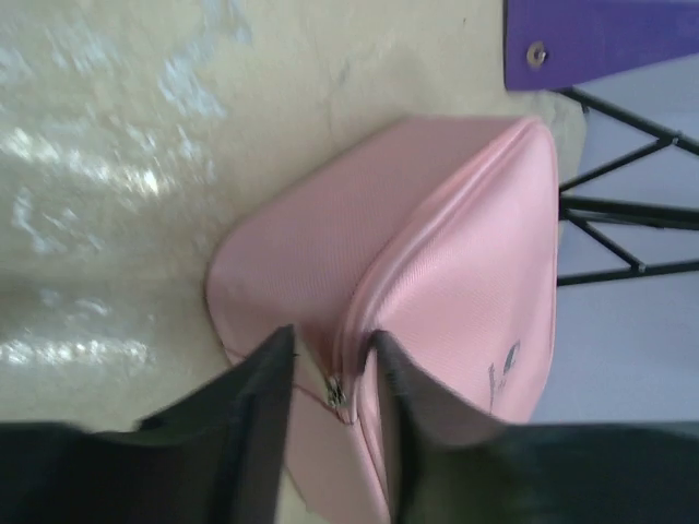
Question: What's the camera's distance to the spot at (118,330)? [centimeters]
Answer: 17.1

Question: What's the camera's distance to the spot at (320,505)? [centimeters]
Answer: 27.7

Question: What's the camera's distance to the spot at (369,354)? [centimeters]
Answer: 13.3

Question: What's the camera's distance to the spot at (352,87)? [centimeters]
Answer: 25.3

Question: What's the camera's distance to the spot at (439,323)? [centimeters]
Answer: 16.0

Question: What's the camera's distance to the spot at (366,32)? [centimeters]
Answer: 25.2

